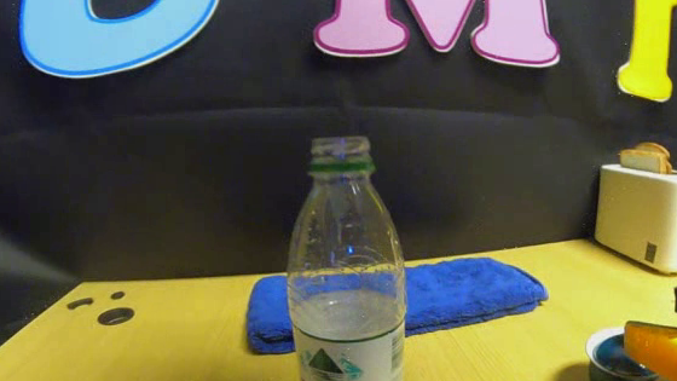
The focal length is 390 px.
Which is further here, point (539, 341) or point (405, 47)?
point (405, 47)

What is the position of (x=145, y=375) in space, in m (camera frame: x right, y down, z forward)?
(-0.187, 0.193, 0.301)

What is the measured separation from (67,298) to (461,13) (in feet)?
2.303

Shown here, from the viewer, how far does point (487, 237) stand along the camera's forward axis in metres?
0.535

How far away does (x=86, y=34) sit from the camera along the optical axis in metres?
0.360

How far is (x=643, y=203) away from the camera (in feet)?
1.470

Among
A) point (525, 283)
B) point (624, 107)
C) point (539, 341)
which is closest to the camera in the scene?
point (539, 341)

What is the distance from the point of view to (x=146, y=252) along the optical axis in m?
0.482

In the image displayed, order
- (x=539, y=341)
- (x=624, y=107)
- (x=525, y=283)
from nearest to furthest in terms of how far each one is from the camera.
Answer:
(x=539, y=341)
(x=525, y=283)
(x=624, y=107)

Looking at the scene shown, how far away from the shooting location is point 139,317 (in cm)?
41.7

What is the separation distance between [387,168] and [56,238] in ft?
1.530

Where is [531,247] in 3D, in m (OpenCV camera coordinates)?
(0.298, 0.094, 0.548)

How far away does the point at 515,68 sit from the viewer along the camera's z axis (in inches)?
18.04

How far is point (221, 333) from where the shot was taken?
1.267 feet

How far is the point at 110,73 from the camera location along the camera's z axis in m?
0.389

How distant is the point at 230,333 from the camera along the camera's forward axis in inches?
15.17

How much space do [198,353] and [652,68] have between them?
0.808 meters

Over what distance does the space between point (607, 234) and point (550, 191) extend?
5.89 inches

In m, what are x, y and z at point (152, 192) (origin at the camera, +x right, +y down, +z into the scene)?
(-0.230, -0.001, 0.448)

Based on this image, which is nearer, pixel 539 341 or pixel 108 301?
pixel 539 341

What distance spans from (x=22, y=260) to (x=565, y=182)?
841 millimetres

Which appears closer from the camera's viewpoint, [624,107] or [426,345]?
[426,345]

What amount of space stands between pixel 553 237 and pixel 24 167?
2.595 ft
